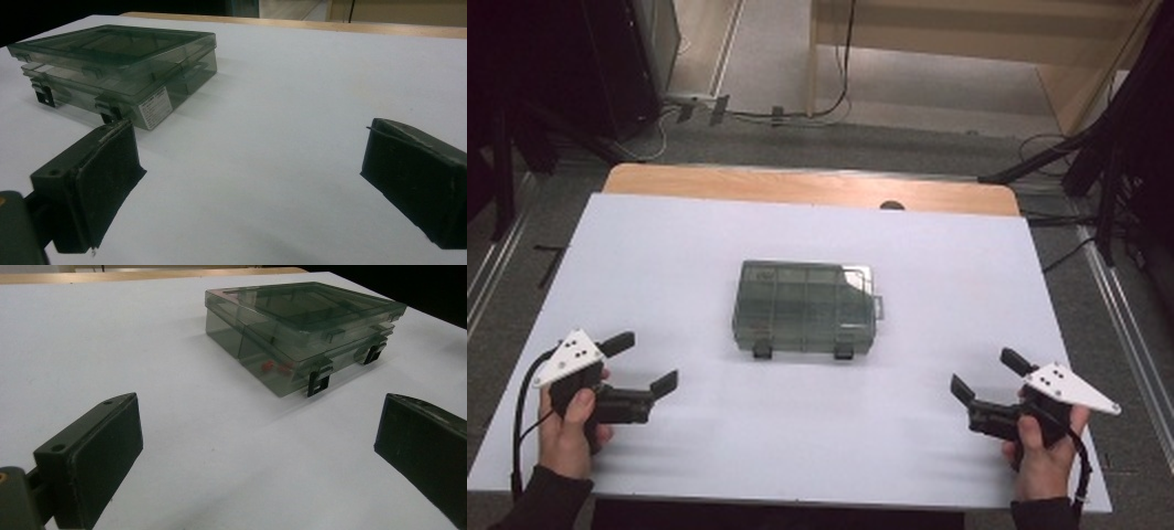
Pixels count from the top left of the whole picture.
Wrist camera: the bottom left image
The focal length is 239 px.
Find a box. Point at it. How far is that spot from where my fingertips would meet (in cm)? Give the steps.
Where the fingertips would meet: pixel (255, 411), depth ~ 11.2 cm
Box: pixel (300, 334), depth ~ 19.0 cm
Forward = object depth - fingertip depth = 19.0 - 11.2 = 7.8 cm
Right of the fingertips ~ 4.3 cm
Down from the fingertips ~ -5.7 cm
Straight-line distance = sqrt(forward**2 + right**2 + down**2) = sqrt(7.8**2 + 4.3**2 + (-5.7)**2) = 10.6 cm
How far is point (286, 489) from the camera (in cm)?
15.2
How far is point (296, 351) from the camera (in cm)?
19.5
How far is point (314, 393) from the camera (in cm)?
22.5
